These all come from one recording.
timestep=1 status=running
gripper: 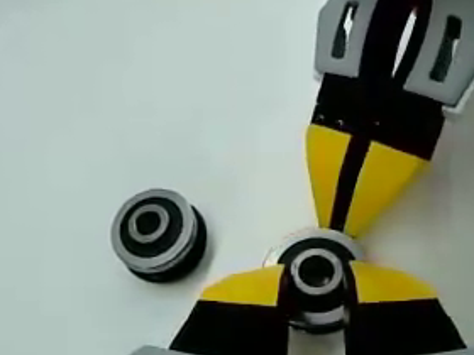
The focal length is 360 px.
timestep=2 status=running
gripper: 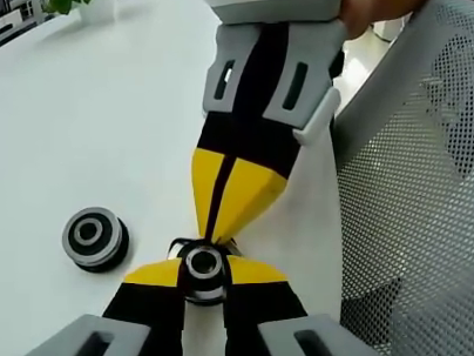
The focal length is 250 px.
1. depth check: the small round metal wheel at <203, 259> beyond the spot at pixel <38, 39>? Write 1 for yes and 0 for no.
0
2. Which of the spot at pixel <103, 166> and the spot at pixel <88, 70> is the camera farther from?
spot at pixel <88, 70>
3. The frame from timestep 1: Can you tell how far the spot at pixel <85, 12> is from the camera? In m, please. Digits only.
0.392
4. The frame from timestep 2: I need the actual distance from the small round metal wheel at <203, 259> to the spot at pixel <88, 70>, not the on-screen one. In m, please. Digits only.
0.364
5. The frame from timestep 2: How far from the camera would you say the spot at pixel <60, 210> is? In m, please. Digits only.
0.160
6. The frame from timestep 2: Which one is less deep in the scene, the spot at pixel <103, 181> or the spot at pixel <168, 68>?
spot at pixel <103, 181>
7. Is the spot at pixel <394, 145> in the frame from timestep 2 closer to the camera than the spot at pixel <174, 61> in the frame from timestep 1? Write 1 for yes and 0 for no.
1
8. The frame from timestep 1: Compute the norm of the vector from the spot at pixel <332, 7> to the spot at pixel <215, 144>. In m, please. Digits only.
0.102
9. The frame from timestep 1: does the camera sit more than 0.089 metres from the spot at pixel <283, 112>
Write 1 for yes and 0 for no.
1
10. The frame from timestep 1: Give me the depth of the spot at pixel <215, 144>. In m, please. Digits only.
0.206
